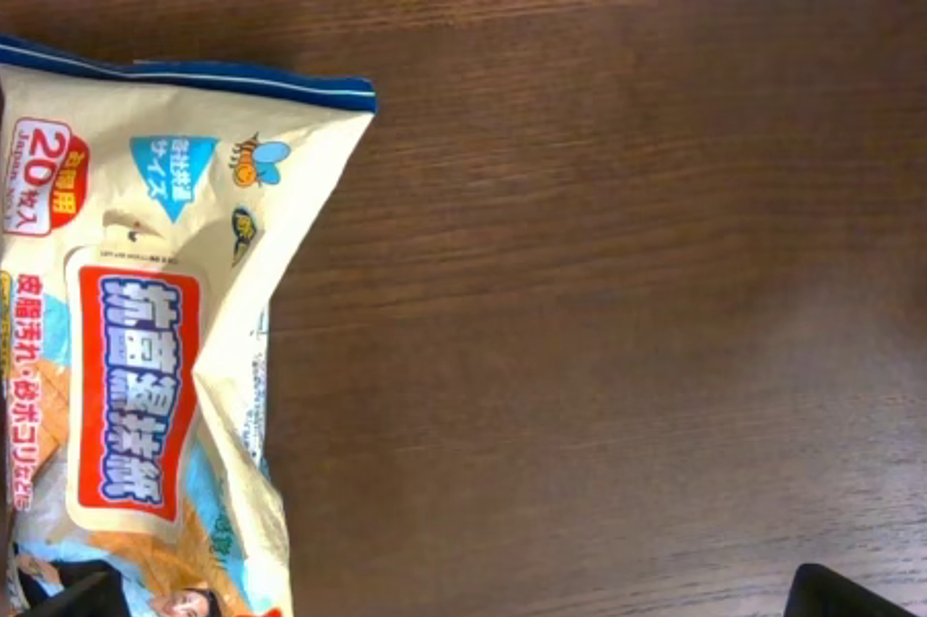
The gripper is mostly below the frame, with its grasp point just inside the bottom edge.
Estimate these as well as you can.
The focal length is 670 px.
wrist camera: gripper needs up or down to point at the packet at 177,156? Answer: up
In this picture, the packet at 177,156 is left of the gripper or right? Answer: left
